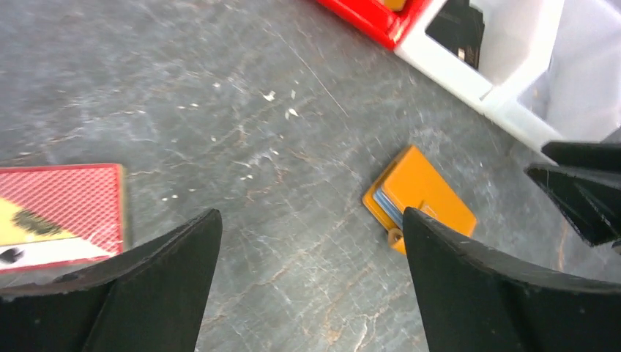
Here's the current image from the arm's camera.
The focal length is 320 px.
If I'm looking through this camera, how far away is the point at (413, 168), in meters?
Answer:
0.297
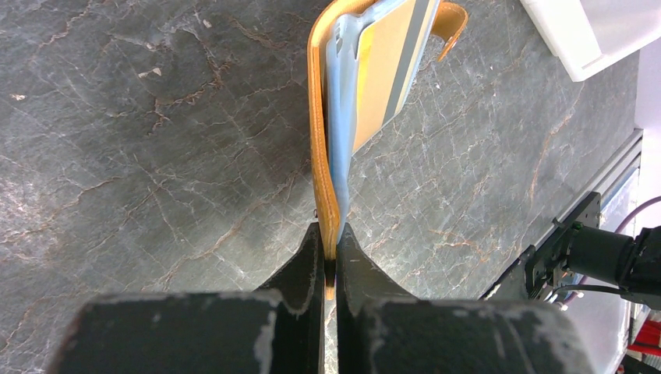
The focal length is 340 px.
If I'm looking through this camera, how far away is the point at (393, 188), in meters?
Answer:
0.241
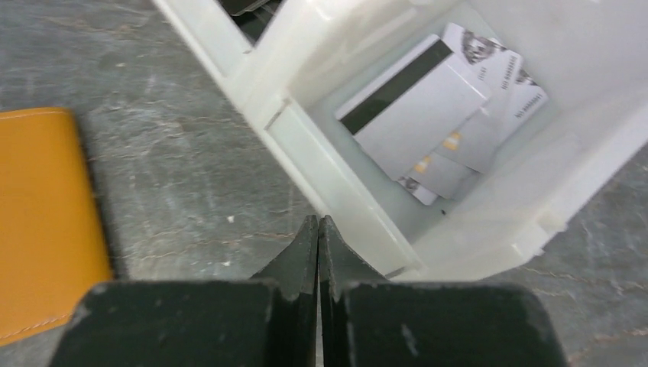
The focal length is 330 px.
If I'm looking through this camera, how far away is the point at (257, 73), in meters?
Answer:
0.147
